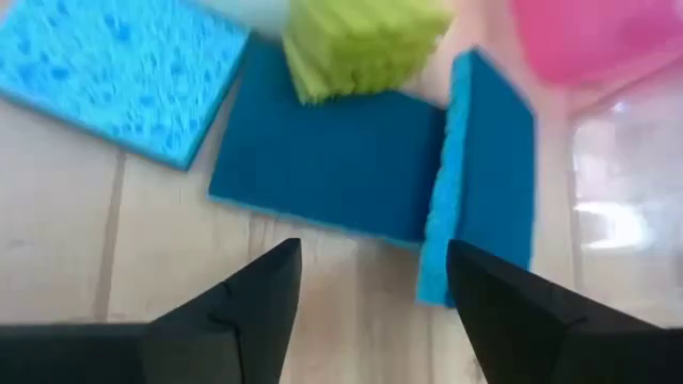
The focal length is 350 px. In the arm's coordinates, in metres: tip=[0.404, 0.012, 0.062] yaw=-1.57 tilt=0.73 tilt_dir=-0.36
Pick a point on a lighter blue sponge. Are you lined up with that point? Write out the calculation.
Lighter blue sponge: at (117, 64)
Spot straight below the gripper: (333, 267)
Error right in the image ≈ -0.088 m
Error up in the image ≈ 0.065 m
Image right, in the arm's axes = (cos(yaw), sin(yaw)) = (cos(-1.57), sin(-1.57)) = (0.001, -1.000)
Image up, in the arm's axes = (-sin(yaw), cos(yaw)) = (1.000, 0.001)
Move = error right · image right + error up · image up = -0.088 · (0.001, -1.000) + 0.065 · (1.000, 0.001) = (0.065, 0.088) m
Target = tip + move = (0.404, 0.012) + (0.065, 0.088) = (0.469, 0.100) m
Length of the move = √(0.065² + 0.088²) = 0.109 m
Lined up (within 0.02 m)? 0.109 ≥ 0.02, so no
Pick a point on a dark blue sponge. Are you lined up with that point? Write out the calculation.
Dark blue sponge: at (332, 160)
Spot straight below the gripper: (333, 267)
Error right in the image ≈ -0.007 m
Error up in the image ≈ 0.042 m
Image right, in the arm's axes = (cos(yaw), sin(yaw)) = (cos(-1.57), sin(-1.57)) = (0.001, -1.000)
Image up, in the arm's axes = (-sin(yaw), cos(yaw)) = (1.000, 0.001)
Move = error right · image right + error up · image up = -0.007 · (0.001, -1.000) + 0.042 · (1.000, 0.001) = (0.042, 0.007) m
Target = tip + move = (0.404, 0.012) + (0.042, 0.007) = (0.446, 0.019) m
Length of the move = √(0.042² + 0.007²) = 0.043 m
Lined up (within 0.02 m)? 0.043 ≥ 0.02, so no
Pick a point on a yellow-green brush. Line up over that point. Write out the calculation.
Yellow-green brush: at (363, 38)
Spot straight below the gripper: (333, 267)
Error right in the image ≈ -0.005 m, after correcting for the viewing angle (in raw pixels, the point is right of the landing spot)
Error up in the image ≈ 0.076 m
Image right, in the arm's axes = (cos(yaw), sin(yaw)) = (cos(-1.57), sin(-1.57)) = (0.001, -1.000)
Image up, in the arm's axes = (-sin(yaw), cos(yaw)) = (1.000, 0.001)
Move = error right · image right + error up · image up = -0.005 · (0.001, -1.000) + 0.076 · (1.000, 0.001) = (0.076, 0.005) m
Target = tip + move = (0.404, 0.012) + (0.076, 0.005) = (0.480, 0.017) m
Length of the move = √(0.076² + 0.005²) = 0.076 m
Lined up before moving (within 0.02 m)? 0.076 ≥ 0.02, so no
